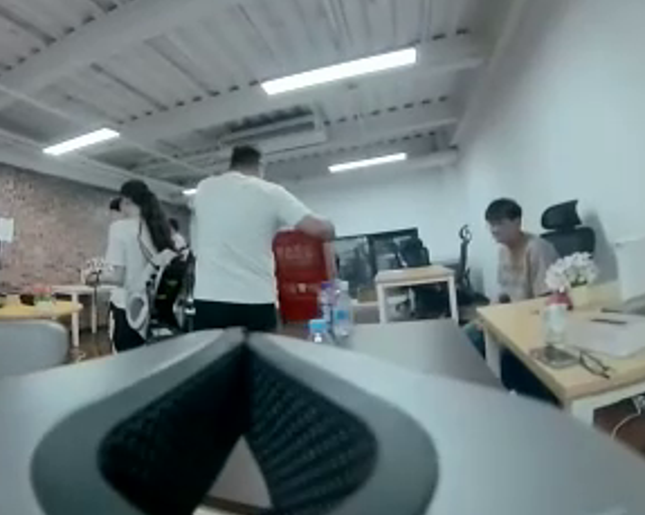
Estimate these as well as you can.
> Say whether the spot at pixel <432, 61> is located less than 5 metres from the camera that shot this.
yes
> From the camera's point of view, is the spot at pixel <279, 149> or the spot at pixel <246, 57> farther away?
The spot at pixel <279, 149> lies farther out.
> Can you estimate how far the spot at pixel <279, 149> is from the spot at pixel <403, 75>?
Straight line: 2.21 metres.
> What's the depth to the spot at pixel <322, 201>?
It's 5.73 metres away.
> Please identify which of the spot at pixel <425, 28> and the spot at pixel <439, 304> is nearest the camera.
It looks like the spot at pixel <425, 28> is nearer.
> the depth at the spot at pixel <403, 75>?
3.17 metres, roughly.
